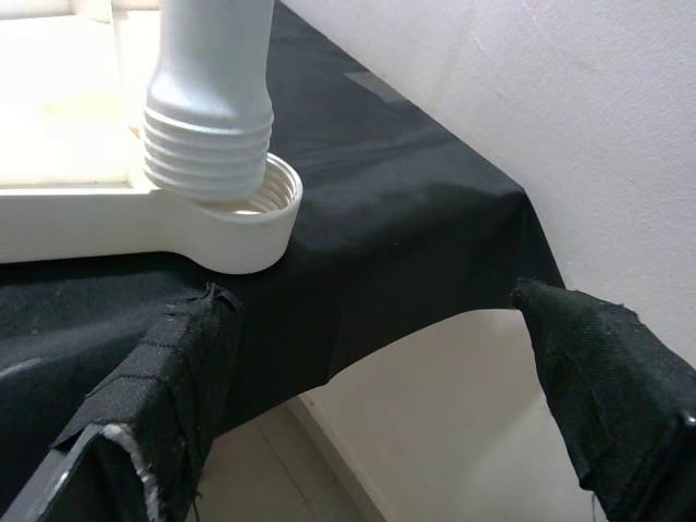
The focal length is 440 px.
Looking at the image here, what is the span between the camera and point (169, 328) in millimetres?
77

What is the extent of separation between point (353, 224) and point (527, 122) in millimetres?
203

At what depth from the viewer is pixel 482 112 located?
1.338ft

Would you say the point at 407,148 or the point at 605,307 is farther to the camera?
the point at 407,148

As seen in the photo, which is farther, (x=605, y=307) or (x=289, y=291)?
(x=289, y=291)

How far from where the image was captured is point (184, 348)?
0.239 feet

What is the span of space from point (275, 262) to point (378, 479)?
2.207ft

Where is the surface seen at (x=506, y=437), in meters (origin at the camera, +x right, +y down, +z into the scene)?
(0.179, 0.202, 0.500)

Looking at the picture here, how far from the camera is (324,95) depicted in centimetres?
41.3

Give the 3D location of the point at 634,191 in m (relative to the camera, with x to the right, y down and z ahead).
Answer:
(0.216, -0.052, 0.330)

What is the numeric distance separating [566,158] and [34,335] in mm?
374

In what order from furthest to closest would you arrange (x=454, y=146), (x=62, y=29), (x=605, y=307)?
(x=454, y=146)
(x=62, y=29)
(x=605, y=307)

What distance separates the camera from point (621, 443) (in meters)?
0.07

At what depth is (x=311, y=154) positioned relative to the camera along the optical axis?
0.33 metres

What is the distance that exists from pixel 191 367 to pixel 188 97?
12.6 centimetres

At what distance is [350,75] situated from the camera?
465mm

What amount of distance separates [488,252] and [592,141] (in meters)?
0.12

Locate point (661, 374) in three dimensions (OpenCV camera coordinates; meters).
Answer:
(0.047, 0.017, 0.065)

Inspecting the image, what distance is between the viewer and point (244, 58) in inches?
6.48

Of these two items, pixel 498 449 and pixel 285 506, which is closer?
pixel 498 449

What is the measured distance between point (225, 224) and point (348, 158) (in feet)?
0.56

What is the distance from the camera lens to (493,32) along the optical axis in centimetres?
37.8

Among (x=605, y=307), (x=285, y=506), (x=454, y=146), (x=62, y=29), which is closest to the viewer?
(x=605, y=307)
